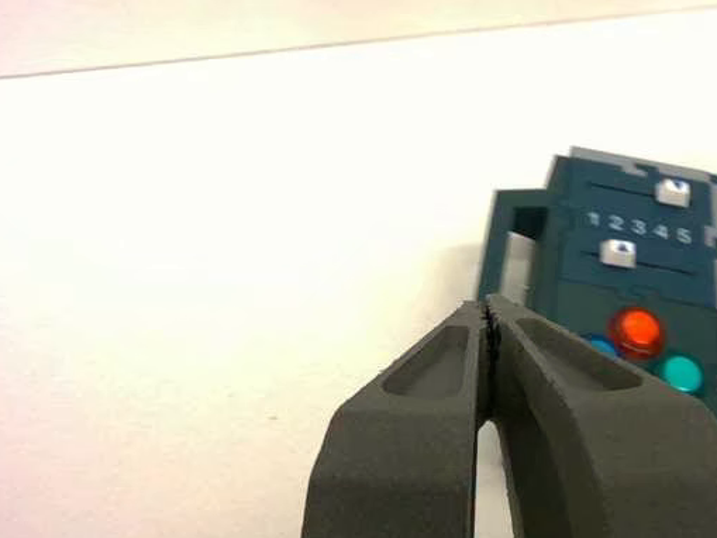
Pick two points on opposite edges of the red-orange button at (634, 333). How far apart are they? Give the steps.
Real size: about 3.0 cm
Opposite edges: (610, 333), (662, 333)
Size in the image = 662 - 610 = 52 px
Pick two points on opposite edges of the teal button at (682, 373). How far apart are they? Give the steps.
Real size: about 2.4 cm
Opposite edges: (662, 363), (702, 383)
Size in the image = sqrt((702 - 662)^2 + (383 - 363)^2) = 45 px
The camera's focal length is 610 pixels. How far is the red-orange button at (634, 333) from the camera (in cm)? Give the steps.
Depth = focal length * real size / size in the image = 610 * 3.0 / 52 = 35.2 cm
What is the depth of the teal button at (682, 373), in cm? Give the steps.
Depth = focal length * real size / size in the image = 610 * 2.4 / 45 = 32.5 cm
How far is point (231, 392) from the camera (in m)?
0.411
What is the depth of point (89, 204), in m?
0.483
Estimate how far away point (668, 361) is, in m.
0.342
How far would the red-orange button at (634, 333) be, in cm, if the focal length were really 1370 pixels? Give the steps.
Depth = focal length * real size / size in the image = 1370 * 3.0 / 52 = 79.0 cm
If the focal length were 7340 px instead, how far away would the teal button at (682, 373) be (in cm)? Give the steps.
Depth = focal length * real size / size in the image = 7340 * 2.4 / 45 = 391.5 cm
